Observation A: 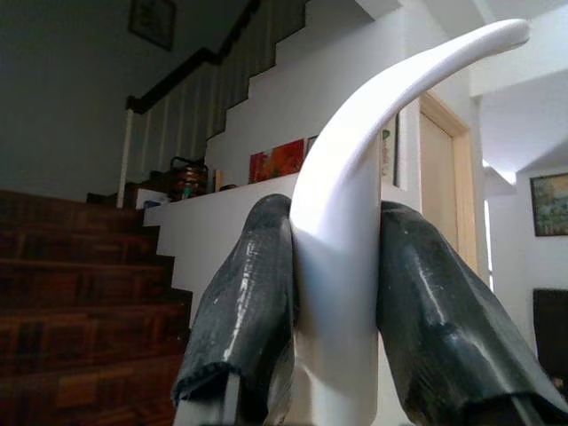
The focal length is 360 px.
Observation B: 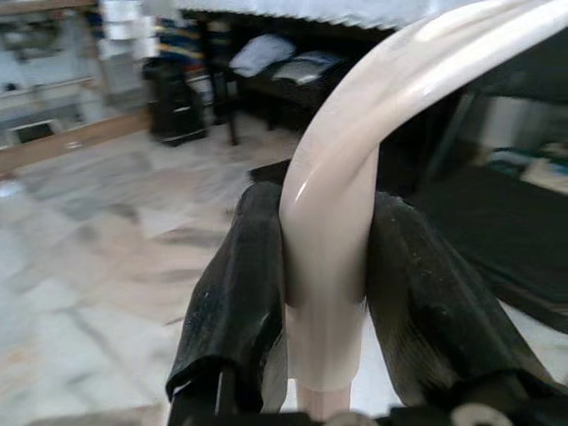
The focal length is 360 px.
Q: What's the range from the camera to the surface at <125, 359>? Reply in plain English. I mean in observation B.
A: The camera is separated from the surface at <125, 359> by 90.5 centimeters.
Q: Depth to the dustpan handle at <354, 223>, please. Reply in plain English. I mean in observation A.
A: From where the picture was taken, the dustpan handle at <354, 223> is about 7.4 centimeters away.
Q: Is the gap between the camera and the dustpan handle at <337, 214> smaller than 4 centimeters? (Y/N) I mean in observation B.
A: N.
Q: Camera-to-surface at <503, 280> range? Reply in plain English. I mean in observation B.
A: The camera sees the surface at <503, 280> at a depth of 80.6 centimeters.
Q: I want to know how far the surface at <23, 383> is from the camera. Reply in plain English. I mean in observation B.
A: From the lens, the surface at <23, 383> is about 87.1 centimeters away.
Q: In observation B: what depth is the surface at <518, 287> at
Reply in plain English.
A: From the lens, the surface at <518, 287> is about 80.0 centimeters away.
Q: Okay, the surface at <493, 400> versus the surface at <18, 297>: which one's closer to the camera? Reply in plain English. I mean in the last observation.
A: Of the two, the surface at <493, 400> and the surface at <18, 297>, the one nearest the camera is the surface at <493, 400>.
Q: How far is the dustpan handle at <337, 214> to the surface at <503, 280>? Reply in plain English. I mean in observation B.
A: The dustpan handle at <337, 214> and the surface at <503, 280> are 89.5 centimeters apart.
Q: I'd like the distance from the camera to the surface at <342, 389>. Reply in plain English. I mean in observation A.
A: The surface at <342, 389> is at a depth of 8.4 centimeters.
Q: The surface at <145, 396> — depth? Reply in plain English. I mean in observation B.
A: Looking through the camera, the surface at <145, 396> is about 83.7 centimeters away.
